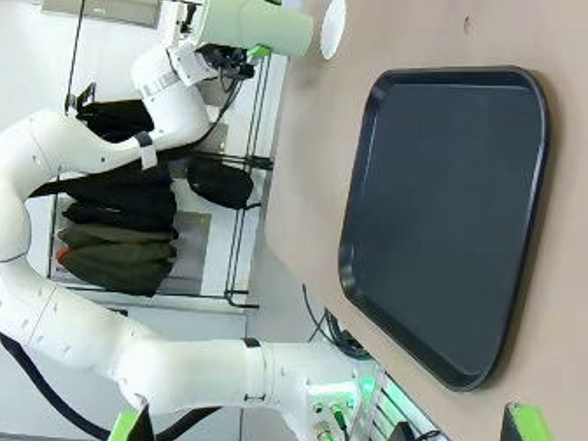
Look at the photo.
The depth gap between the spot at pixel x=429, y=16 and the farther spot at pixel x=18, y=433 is 362.2cm.
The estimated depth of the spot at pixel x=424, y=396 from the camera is 56.0cm.
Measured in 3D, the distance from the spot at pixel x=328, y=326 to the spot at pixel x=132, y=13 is 356.3cm.
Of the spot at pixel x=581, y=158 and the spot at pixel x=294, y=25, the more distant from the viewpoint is the spot at pixel x=294, y=25.
